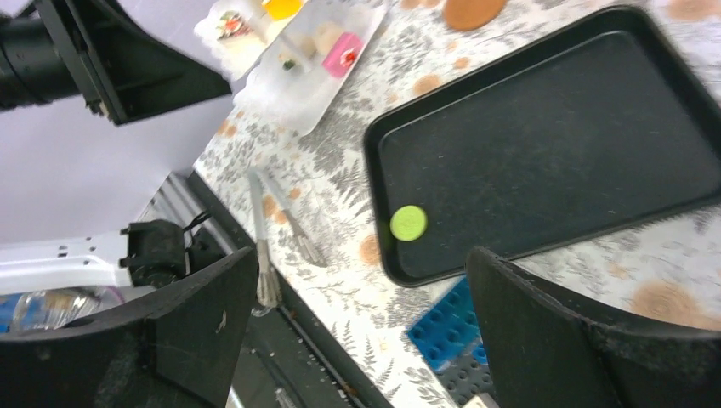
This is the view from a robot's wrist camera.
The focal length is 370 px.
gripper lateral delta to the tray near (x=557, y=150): right by 21 centimetres
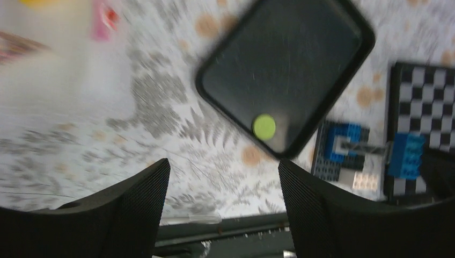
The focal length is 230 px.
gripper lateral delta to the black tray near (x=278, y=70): right by 10 centimetres
